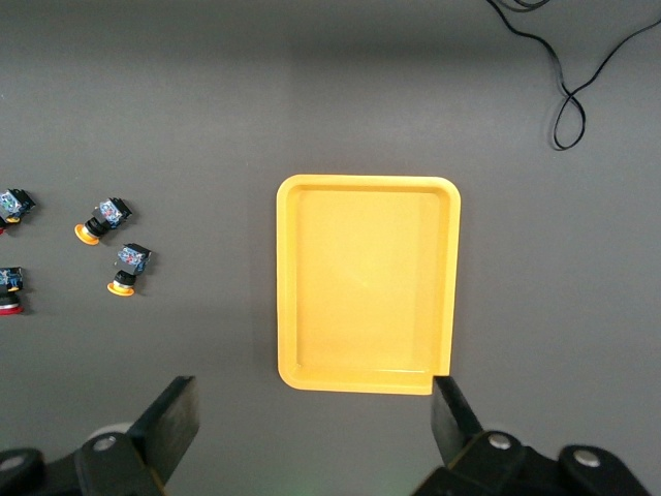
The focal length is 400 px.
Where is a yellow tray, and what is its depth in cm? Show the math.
Pixel: (368, 285)
Opposite edges: (363, 392), (368, 176)
Size in the image = sqrt((368 - 363)**2 + (392 - 176)**2) = 216 px
Physical size ~ 33.4 cm
Distance from the camera = focal length * physical size / size in the image = 400 * 33.4 / 216 = 61.9 cm
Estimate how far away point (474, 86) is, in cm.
57.4
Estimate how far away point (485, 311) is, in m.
0.622
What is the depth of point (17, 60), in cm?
61.3
